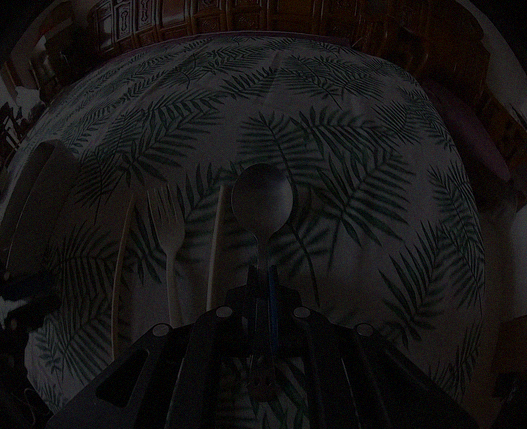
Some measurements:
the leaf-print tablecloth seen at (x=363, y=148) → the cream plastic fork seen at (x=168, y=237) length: 19.1 cm
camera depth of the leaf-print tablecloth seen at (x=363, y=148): 17.3 cm
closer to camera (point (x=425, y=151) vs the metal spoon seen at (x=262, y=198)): The metal spoon seen at (x=262, y=198)
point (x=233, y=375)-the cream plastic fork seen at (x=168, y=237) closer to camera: Point (x=233, y=375)
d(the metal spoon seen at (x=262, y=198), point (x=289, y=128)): 9.1 cm
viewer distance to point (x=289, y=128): 18.4 cm
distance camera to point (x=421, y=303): 11.5 cm
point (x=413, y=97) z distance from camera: 23.5 cm
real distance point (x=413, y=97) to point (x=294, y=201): 33.2 cm
